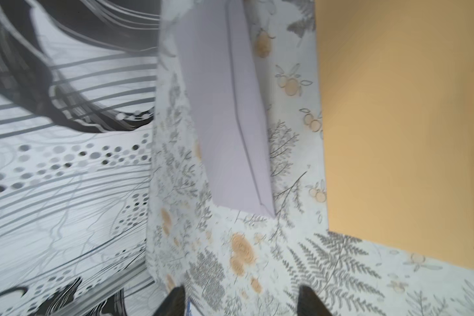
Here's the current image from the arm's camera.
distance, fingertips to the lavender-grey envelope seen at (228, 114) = 19cm
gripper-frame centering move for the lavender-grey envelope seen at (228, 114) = left by 2cm / up by 3cm
